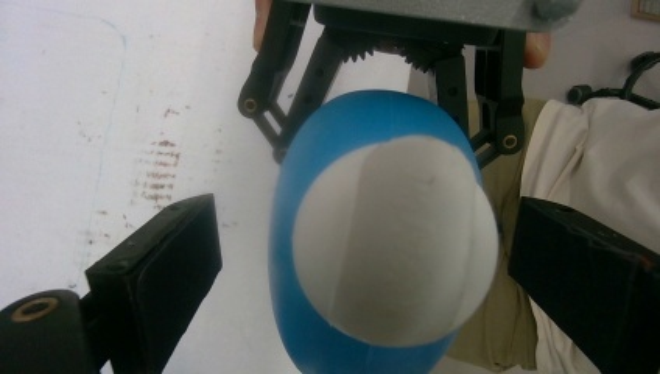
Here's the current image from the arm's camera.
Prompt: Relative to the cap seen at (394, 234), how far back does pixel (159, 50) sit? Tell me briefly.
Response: Estimated 31.6 centimeters.

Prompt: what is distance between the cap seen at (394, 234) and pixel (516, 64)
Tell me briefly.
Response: About 7.9 centimeters apart.

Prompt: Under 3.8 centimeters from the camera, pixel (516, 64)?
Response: Nope.

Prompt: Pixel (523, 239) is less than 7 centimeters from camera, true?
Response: Nope.

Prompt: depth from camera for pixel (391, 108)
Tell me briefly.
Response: Roughly 6.4 centimeters from the viewpoint.

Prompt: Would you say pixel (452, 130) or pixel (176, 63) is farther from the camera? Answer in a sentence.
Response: My answer is pixel (176, 63).

